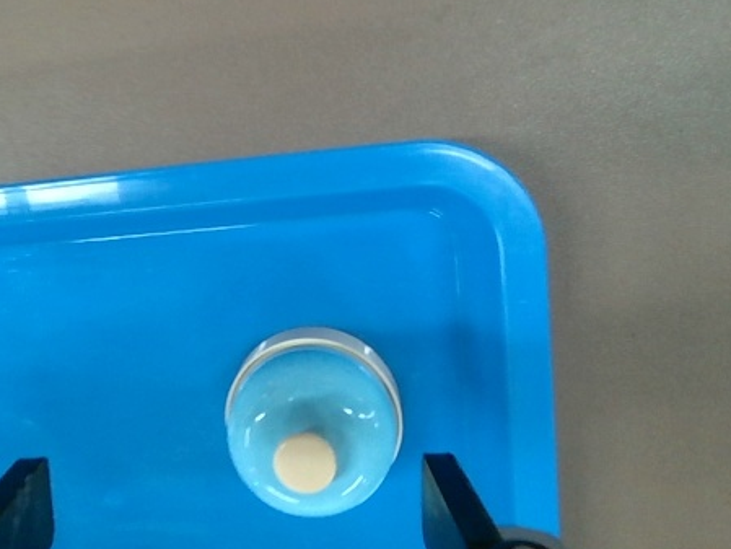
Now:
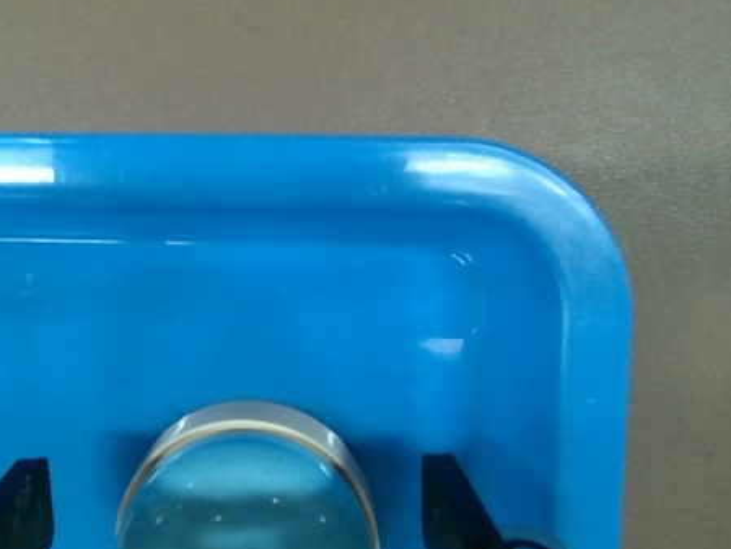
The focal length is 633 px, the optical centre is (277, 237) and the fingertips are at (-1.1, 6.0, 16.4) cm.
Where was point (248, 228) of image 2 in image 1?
[286, 212]
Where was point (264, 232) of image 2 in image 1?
[298, 212]
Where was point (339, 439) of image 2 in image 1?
[364, 342]
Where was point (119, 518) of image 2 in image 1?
[227, 410]
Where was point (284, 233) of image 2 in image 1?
[312, 212]
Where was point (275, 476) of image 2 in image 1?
[324, 370]
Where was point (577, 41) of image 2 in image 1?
[508, 52]
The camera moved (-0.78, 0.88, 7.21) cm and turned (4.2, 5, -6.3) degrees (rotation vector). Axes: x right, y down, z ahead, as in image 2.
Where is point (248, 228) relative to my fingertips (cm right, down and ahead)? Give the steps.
Match in image 1: (286, 212)
Lens distortion: small
Corrected for the turn = (286, 212) rotated by (-4.2, -5, 6.3) degrees = (231, 256)
Parallax in y = 256 - 228 = 28 px
Pixels from centre = 256 - 237 = 19 px
Depth = (focal length * move down - pixels from centre * move ahead) / parallax = (633 * 0.88 - 19 * 7.21) / 28 = (557.04 - 136.99) / 28 = 420.05 / 28 = 15.0 cm
Right of the camera = (x - centre x) * depth / focal length = (248 - 277) * 15.0 / 633 = -0.7 cm
Down from the camera = (y - centre y) * depth / focal length = (228 - 237) * 15.0 / 633 = -0.2 cm
Offset = (right, down, depth) - fingertips = (-0.7, -0.2, 15.0) - (-1.1, 6.0, 16.4) = (0.4, -6.2, -1.4) cm
Between the fingers? no
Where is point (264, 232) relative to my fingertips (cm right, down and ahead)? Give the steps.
Match in image 1: (298, 212)
Lens distortion: small
Corrected for the turn = (298, 212) rotated by (-4.2, -5, 6.3) degrees = (243, 258)
Parallax in y = 258 - 232 = 26 px
Pixels from centre = 258 - 237 = 21 px
Depth = (focal length * move down - pixels from centre * move ahead) / parallax = (633 * 0.88 - 21 * 7.21) / 26 = (557.04 - 151.41) / 26 = 405.63 / 26 = 15.6 cm
Right of the camera = (x - centre x) * depth / focal length = (264 - 277) * 15.6 / 633 = -0.3 cm
Down from the camera = (y - centre y) * depth / focal length = (232 - 237) * 15.6 / 633 = -0.1 cm
Offset = (right, down, depth) - fingertips = (-0.3, -0.1, 15.6) - (-1.1, 6.0, 16.4) = (0.8, -6.1, -0.8) cm
Between the fingers? no
